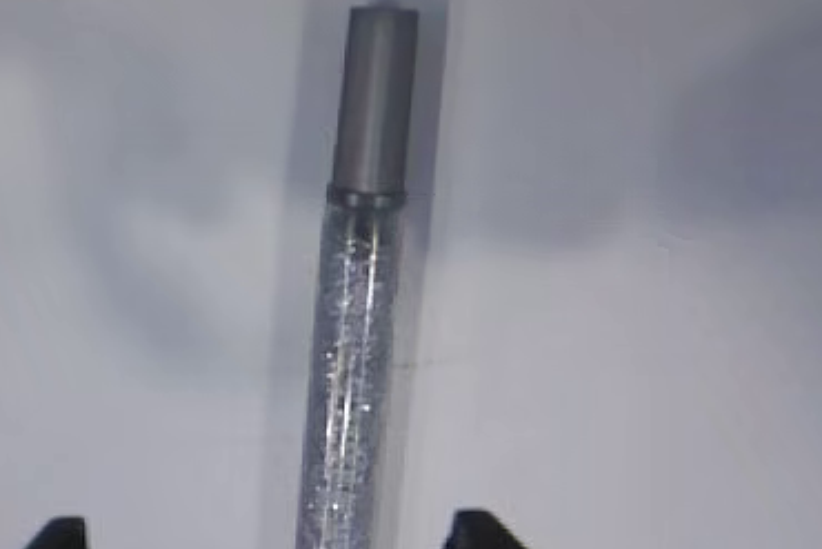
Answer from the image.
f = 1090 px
**Question:** Operator check: the silver tube @ [358, 274] left or right of TCP?
**Answer:** right

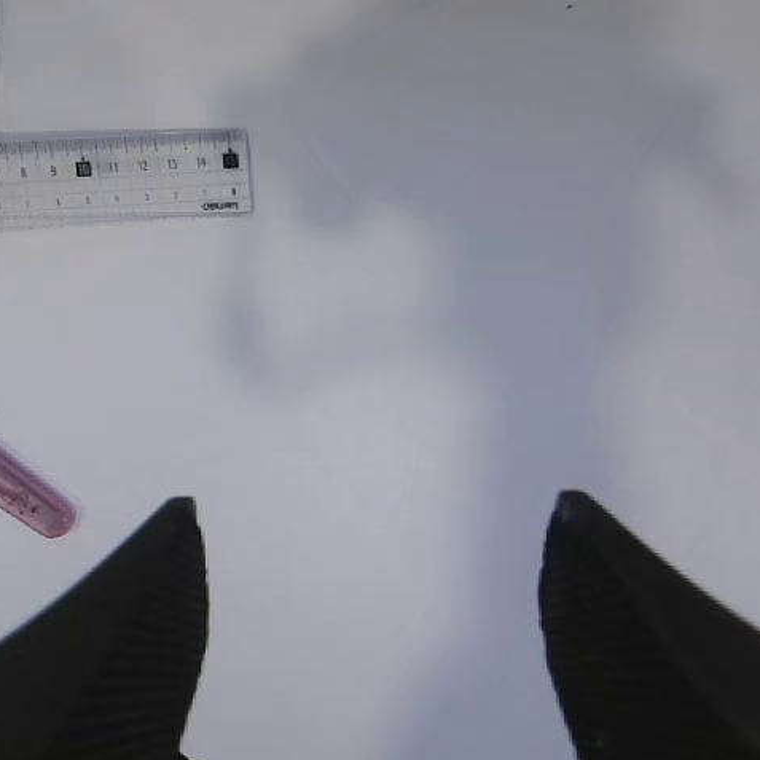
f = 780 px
**Question:** Operator check: the ruler @ [58, 179] left or right of TCP?
**Answer:** left

